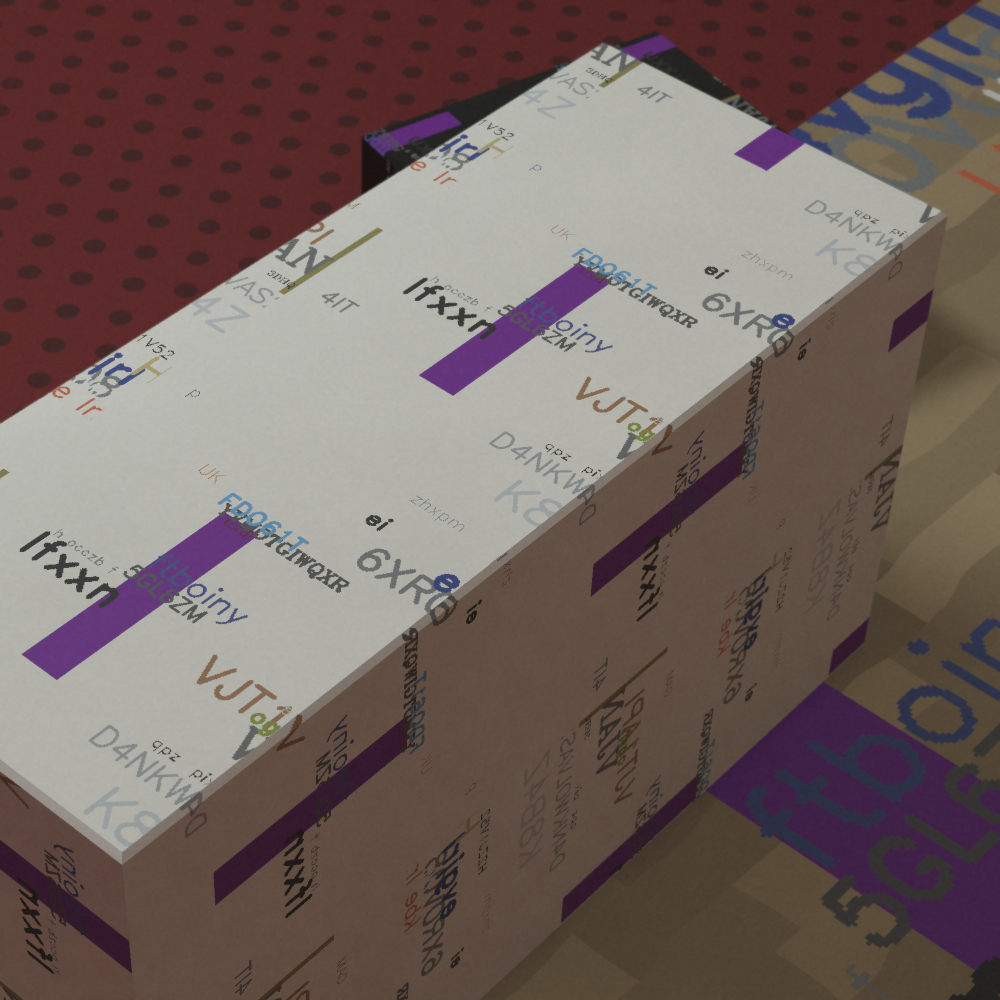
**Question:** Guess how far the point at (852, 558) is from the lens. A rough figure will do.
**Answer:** 42 cm

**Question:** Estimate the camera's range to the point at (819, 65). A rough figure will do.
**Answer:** 57 cm

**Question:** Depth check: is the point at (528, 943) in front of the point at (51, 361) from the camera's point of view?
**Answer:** yes

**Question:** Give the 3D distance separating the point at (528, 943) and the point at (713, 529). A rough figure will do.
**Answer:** 7 cm

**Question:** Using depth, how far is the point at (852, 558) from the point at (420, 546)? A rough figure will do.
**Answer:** 12 cm

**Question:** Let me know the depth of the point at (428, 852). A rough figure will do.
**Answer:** 35 cm

